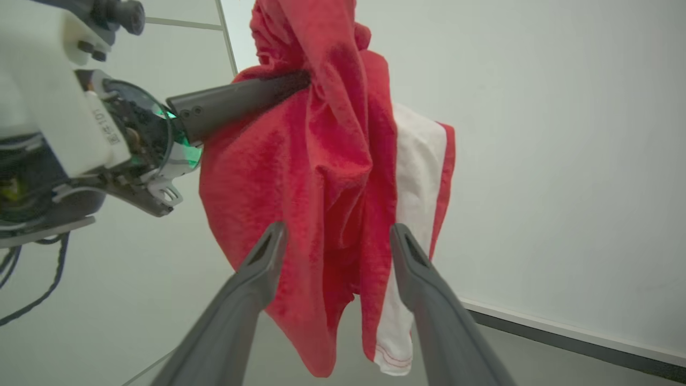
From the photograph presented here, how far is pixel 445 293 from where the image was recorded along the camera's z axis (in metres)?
0.074

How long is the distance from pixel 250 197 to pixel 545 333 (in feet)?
2.562

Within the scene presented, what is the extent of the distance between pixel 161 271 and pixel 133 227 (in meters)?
0.126

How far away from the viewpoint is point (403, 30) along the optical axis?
57.1 centimetres

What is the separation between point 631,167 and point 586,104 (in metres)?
0.132

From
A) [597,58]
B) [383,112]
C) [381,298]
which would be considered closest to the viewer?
[383,112]

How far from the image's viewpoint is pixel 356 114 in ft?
0.398

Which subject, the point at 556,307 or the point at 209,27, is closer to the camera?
the point at 556,307

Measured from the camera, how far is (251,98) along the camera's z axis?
0.499 ft

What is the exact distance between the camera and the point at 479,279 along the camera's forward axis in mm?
687

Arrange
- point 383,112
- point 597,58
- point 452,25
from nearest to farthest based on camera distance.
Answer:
point 383,112
point 597,58
point 452,25

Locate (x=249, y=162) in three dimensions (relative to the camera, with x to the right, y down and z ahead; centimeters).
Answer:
(-5.1, -2.9, 14.7)

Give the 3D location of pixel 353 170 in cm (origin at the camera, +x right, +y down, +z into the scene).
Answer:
(0.6, -2.1, 12.4)

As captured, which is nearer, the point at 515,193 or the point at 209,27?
the point at 515,193

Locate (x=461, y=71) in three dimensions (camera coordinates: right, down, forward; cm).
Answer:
(24.9, -29.5, 53.3)

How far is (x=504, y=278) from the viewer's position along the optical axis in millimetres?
641

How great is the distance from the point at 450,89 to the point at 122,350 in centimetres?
95.5

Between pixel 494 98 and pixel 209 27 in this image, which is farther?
pixel 209 27

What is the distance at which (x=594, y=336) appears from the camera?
1.786ft

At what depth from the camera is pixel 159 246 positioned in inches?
25.38

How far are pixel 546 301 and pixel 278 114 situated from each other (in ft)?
2.408

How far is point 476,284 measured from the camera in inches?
27.55

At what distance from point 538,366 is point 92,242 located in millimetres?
1021
